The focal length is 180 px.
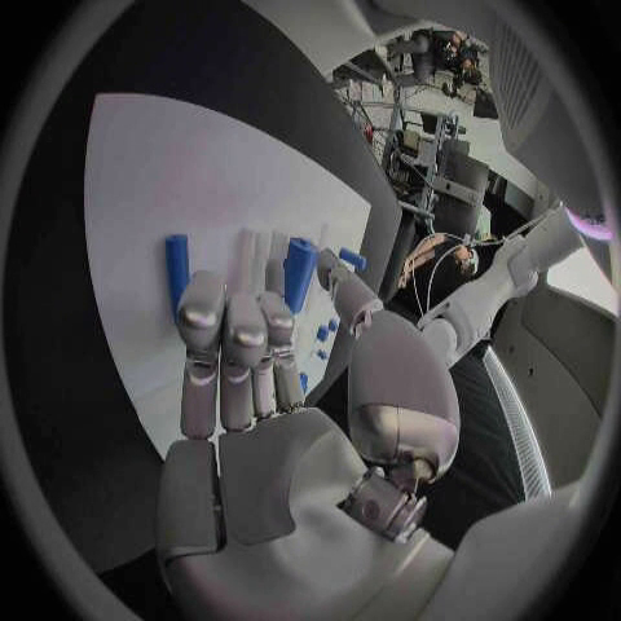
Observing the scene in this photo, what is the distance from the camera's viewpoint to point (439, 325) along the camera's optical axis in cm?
29.1

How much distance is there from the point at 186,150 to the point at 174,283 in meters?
0.07

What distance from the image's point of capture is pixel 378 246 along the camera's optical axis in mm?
455

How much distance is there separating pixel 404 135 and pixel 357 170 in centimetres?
124.2

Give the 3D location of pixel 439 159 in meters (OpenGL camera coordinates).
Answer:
(0.959, 0.862, -0.850)

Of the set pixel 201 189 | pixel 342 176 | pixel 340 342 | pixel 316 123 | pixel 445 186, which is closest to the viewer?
pixel 201 189

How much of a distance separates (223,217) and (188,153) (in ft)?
0.15

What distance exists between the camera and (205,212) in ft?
0.32

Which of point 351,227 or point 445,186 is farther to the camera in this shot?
point 445,186

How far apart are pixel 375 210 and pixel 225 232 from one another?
337 mm

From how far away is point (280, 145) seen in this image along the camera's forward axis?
0.12m

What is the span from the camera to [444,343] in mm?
271

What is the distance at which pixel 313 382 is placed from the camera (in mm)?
422

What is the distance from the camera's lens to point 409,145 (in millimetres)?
889

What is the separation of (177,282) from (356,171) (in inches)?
10.22

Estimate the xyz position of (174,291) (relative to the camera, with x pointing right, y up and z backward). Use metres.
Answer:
(-0.083, 0.009, -0.090)

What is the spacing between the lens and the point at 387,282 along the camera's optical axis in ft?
4.50

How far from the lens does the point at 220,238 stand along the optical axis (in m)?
0.12

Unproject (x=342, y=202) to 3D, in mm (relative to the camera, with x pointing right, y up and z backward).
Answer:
(51, 120, -223)

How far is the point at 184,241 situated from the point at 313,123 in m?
0.15

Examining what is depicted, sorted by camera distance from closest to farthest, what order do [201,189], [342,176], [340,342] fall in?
[201,189] < [342,176] < [340,342]

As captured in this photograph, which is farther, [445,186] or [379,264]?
[445,186]
